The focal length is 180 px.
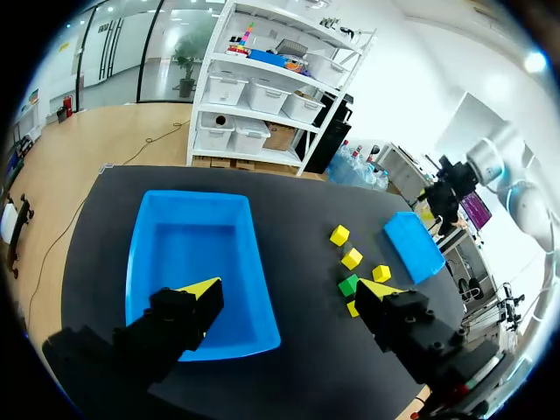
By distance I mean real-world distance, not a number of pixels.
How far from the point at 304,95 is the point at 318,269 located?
1.56 m

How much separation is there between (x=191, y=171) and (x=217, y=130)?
1.09 m

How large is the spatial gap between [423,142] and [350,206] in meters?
3.54

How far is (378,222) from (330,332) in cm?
40.5

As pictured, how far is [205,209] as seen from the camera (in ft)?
0.92

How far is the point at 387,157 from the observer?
112.12 inches

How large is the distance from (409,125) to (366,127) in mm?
970

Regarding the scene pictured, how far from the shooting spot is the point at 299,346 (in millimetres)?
228

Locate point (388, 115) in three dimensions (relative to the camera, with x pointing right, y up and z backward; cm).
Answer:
(148.7, 146.6, -218.0)

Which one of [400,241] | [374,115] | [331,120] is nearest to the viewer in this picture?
[400,241]

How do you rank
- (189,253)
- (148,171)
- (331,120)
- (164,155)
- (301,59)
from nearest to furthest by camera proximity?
(189,253) < (148,171) < (301,59) < (164,155) < (331,120)

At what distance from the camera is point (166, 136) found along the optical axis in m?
1.54

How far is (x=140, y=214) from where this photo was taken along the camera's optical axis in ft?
0.64

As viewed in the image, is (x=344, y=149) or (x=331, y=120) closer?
(x=331, y=120)

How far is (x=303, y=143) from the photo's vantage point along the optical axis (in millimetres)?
1864

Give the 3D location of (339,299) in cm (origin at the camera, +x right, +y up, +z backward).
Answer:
(9.7, -16.2, -31.2)

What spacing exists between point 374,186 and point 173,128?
2.41 metres

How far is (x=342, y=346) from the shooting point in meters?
0.25

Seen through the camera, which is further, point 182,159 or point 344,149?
point 344,149

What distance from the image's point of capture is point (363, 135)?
2.37 metres

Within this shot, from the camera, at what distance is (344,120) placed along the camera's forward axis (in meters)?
1.68

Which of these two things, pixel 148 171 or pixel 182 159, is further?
pixel 182 159

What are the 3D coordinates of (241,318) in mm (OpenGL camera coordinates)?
(-68, -151, -228)
